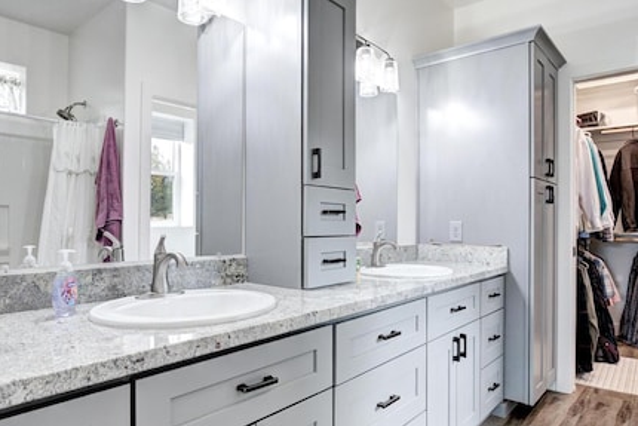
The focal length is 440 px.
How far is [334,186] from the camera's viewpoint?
1.77m

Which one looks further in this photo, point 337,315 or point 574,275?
point 574,275

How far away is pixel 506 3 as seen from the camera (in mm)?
3408

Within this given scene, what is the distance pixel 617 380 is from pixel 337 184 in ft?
9.44

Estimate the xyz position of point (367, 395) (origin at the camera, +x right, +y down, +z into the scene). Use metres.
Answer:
(0.15, 0.59, 1.44)

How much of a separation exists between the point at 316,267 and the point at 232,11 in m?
1.08

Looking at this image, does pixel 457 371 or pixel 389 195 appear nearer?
pixel 457 371

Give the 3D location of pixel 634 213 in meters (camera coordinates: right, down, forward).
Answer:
(2.87, 0.01, 4.34)

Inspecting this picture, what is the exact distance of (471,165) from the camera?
2.87 metres

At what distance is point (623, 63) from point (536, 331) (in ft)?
5.81

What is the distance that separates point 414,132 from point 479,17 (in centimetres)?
118

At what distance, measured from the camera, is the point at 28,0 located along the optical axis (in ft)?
3.95

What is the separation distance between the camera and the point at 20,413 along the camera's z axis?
0.64 meters

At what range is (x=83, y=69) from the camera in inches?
51.3

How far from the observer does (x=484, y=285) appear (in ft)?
7.87

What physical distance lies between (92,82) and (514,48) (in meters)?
2.36

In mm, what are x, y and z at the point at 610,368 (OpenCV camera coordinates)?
(2236, 1209, 3617)

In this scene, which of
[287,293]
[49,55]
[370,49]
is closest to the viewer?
[49,55]

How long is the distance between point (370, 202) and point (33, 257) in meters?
1.80

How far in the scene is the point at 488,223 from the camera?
2782 mm

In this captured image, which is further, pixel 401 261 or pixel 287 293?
pixel 401 261

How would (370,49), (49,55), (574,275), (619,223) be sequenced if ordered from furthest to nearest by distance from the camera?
1. (619,223)
2. (574,275)
3. (370,49)
4. (49,55)

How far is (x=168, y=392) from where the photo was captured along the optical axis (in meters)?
0.85
